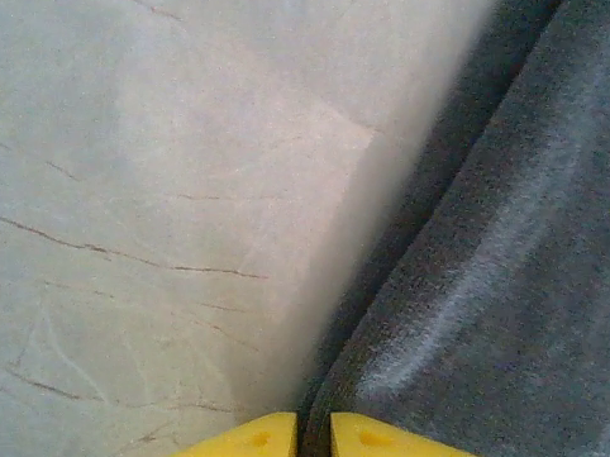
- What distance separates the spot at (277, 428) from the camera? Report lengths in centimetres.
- 8.0 centimetres
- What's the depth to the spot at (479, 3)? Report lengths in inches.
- 3.7 inches
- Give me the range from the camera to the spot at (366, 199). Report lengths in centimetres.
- 9.4 centimetres
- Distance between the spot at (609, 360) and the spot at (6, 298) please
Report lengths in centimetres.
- 13.2 centimetres
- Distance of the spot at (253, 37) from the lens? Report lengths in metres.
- 0.076 metres
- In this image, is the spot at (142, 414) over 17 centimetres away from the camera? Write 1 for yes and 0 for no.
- 0
